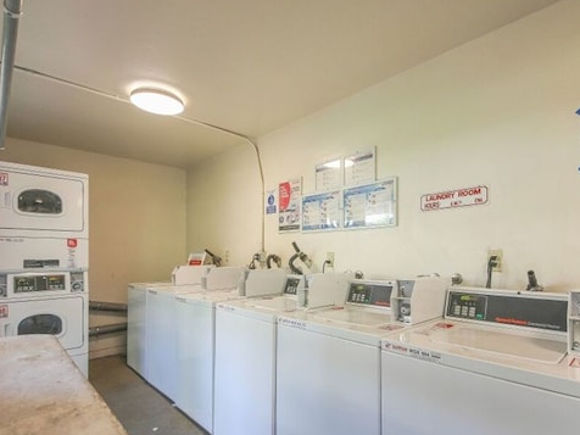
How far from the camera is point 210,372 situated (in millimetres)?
2339

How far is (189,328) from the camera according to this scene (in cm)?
261

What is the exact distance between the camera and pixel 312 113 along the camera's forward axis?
2.97m

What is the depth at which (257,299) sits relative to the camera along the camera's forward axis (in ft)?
8.28

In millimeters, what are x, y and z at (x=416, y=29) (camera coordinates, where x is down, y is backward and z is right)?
(-1031, -1823, 702)

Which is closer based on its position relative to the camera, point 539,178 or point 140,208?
point 539,178

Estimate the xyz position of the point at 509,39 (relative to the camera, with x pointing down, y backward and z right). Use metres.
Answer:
(-0.95, -1.72, 1.18)

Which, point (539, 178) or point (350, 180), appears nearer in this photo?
point (539, 178)

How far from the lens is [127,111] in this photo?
3110mm

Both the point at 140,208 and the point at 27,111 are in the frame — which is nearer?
the point at 27,111

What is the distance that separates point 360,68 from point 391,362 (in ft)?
6.05

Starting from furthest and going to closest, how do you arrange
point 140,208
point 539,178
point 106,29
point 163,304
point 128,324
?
point 140,208 > point 128,324 > point 163,304 > point 106,29 > point 539,178

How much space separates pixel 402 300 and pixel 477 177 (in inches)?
32.8

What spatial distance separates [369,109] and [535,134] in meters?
1.14

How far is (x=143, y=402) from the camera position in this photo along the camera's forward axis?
298 cm

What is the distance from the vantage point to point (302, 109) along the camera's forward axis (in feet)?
9.50

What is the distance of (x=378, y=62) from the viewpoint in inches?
85.0

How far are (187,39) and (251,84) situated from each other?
60 cm

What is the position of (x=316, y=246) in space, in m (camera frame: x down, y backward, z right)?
(0.25, -2.84, 0.24)

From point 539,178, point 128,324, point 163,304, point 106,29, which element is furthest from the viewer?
point 128,324

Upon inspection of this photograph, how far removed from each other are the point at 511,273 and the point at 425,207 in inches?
24.3

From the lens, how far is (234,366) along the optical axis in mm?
2098

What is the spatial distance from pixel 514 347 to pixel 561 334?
29 centimetres
